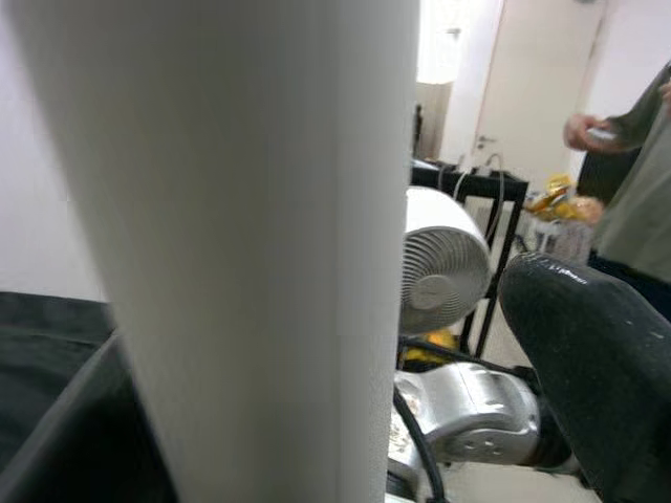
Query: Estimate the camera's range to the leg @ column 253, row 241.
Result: 49 mm
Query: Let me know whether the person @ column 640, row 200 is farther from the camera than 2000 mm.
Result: no
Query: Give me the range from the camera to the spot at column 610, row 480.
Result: 65 mm
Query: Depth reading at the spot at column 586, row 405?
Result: 70 mm
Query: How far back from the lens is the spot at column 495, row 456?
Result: 274 mm
